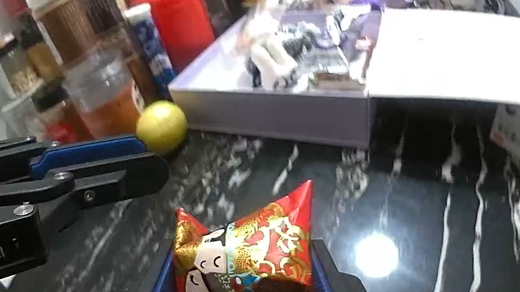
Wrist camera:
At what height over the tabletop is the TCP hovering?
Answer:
3.9 inches.
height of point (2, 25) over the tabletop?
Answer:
8.6 inches.
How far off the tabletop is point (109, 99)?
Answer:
3.0 inches.
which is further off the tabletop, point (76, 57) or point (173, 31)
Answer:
Point (76, 57).
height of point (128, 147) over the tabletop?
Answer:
5.0 inches.
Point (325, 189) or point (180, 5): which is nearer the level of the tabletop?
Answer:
Point (325, 189).
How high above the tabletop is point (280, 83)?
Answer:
0.7 inches.
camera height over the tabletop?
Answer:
8.3 inches.
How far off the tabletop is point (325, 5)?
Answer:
2.3 inches.
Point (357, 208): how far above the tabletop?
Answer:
0.0 inches.
